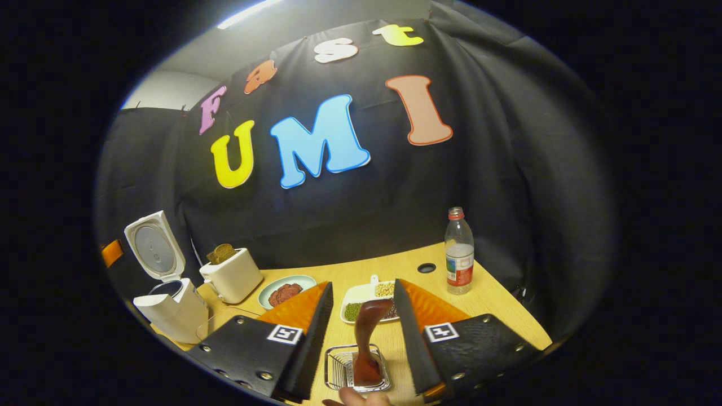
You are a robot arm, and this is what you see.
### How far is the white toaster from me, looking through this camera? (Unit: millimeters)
Somewhere near 440 mm.

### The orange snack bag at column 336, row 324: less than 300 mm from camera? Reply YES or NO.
I can't tell, because I don't see any orange snack bag.

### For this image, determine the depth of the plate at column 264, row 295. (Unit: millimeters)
I'd say 458 mm.

